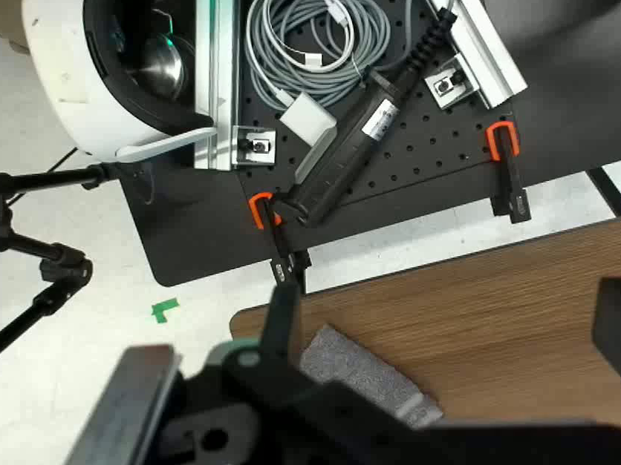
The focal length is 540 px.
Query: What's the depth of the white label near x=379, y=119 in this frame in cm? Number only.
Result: 55.5
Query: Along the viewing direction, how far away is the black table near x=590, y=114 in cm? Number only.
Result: 55.0
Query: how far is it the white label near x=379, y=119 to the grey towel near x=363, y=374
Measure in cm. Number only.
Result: 28.4
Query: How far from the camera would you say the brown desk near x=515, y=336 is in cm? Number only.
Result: 59.9
